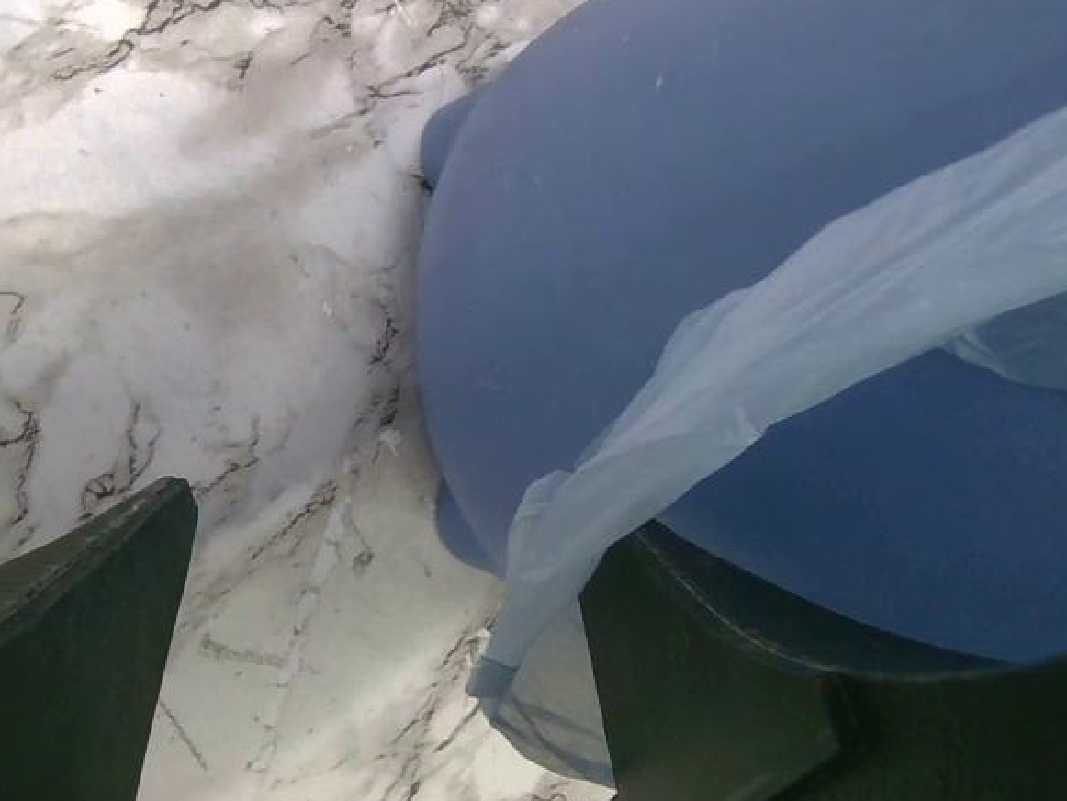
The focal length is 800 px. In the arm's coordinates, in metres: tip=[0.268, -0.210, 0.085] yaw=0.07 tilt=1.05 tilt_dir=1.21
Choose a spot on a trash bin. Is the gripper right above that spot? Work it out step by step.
Trash bin: at (770, 221)
Going straight down, the gripper lands at: (221, 475)
Offset right in the picture ≈ 0.026 m
Offset up in the picture ≈ 0.043 m
Picture right, in the arm's axes = (cos(yaw), sin(yaw)) = (cos(0.07), sin(0.07)) = (0.998, 0.070)
Picture up, in the arm's axes = (-sin(yaw), cos(yaw)) = (-0.070, 0.998)
Move = offset right × picture right + offset up × picture up = 0.026 × (0.998, 0.070) + 0.043 × (-0.070, 0.998) = (0.023, 0.045) m
Target = tip + move = (0.268, -0.210) + (0.023, 0.045) = (0.291, -0.165) m
Length of the move = √(0.023² + 0.045²) = 0.051 m
Lined up (within 0.02 m)? 0.051 ≥ 0.02, so no
